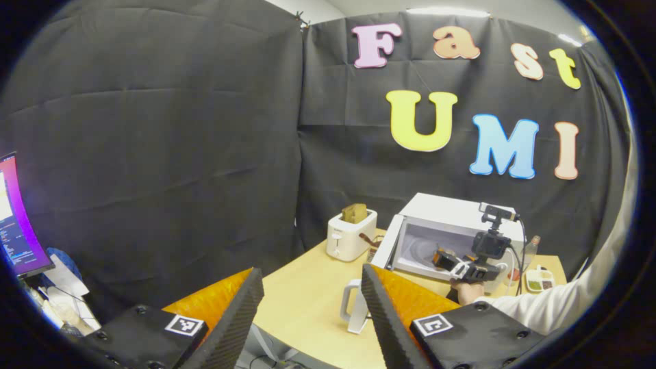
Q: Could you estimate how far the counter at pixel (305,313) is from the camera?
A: 51.2 cm
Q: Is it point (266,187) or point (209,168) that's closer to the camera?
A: point (209,168)
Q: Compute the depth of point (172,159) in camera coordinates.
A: 63.9 cm
